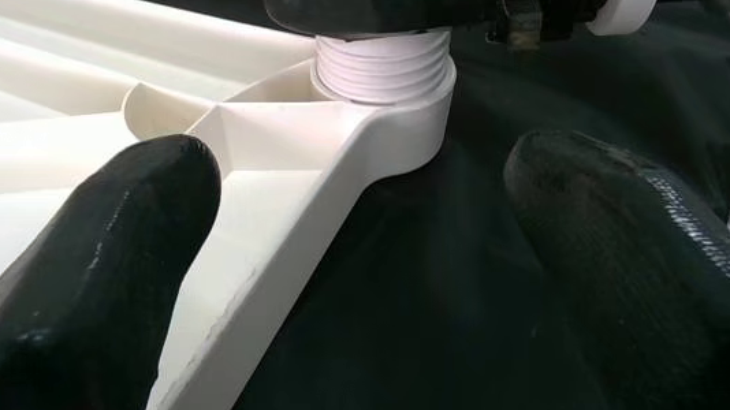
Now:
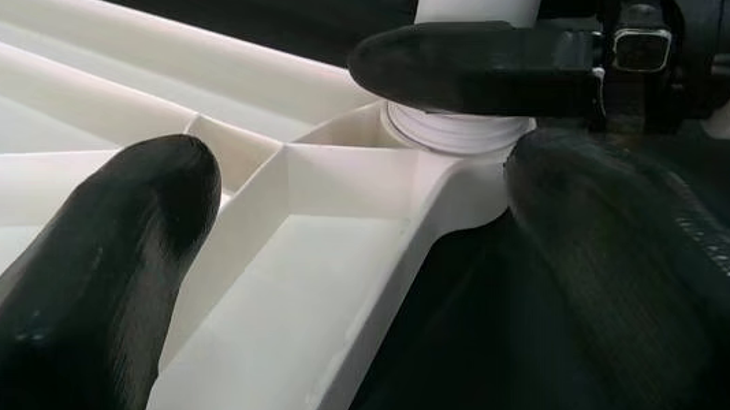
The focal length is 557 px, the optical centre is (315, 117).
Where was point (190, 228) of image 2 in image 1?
on the gripper
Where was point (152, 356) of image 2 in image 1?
on the gripper
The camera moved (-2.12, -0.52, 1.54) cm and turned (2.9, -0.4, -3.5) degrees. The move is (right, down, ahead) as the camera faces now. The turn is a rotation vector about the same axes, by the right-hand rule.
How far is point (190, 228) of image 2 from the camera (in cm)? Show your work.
In image 1: it moves with the camera, so can't triangulate
Depth ≈ 8.7 cm
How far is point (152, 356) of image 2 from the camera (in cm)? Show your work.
In image 1: it moves with the camera, so can't triangulate
Depth ≈ 7.2 cm
